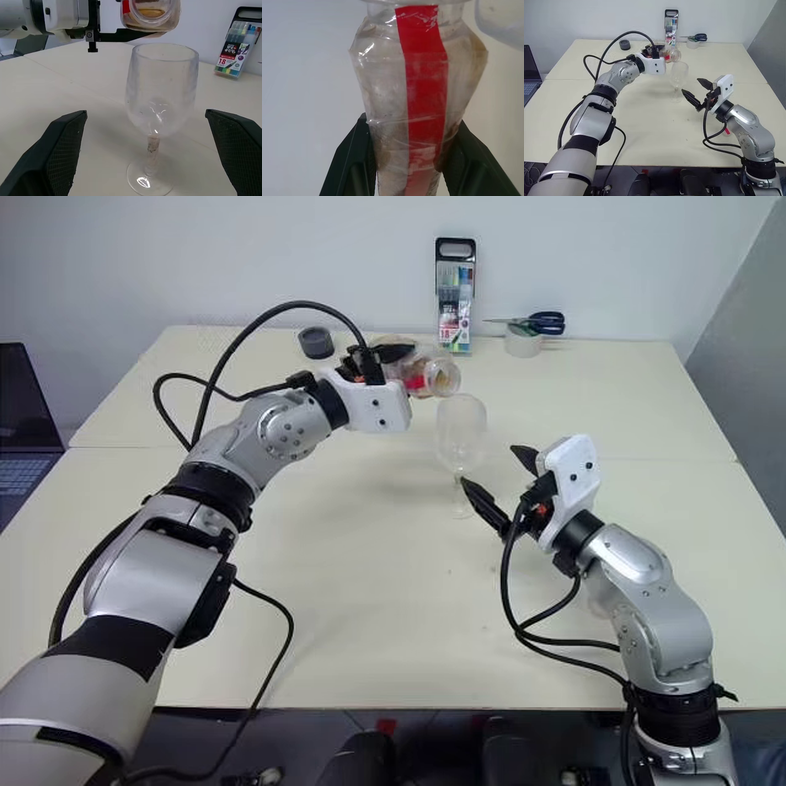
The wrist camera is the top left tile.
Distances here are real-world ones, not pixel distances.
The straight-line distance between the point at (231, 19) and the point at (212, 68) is 15.6 cm.
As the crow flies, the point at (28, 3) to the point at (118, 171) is 23.1 cm.
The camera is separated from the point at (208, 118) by 10.2 cm.
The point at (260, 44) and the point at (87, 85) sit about 50.9 cm from each other.
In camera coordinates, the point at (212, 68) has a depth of 58.3 cm.
